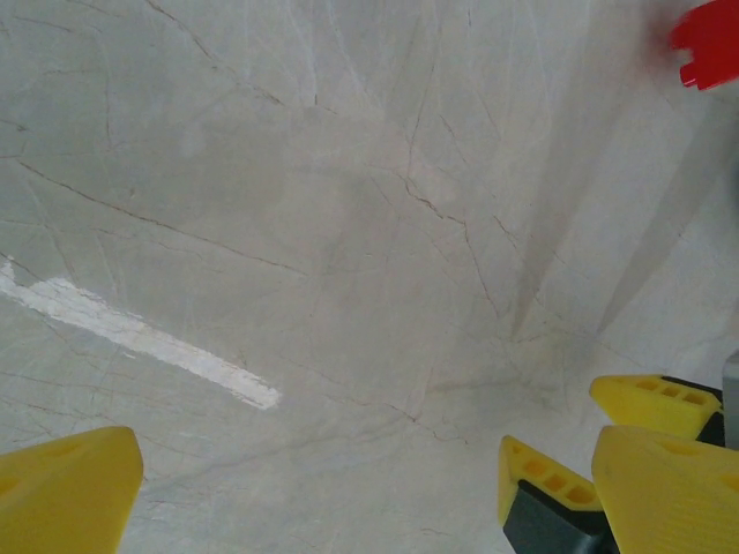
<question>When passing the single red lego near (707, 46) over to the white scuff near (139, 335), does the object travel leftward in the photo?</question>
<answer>yes</answer>
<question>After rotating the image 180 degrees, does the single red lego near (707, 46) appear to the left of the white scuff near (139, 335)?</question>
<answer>yes</answer>
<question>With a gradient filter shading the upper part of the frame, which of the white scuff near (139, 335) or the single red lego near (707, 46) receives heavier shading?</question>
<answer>the single red lego</answer>
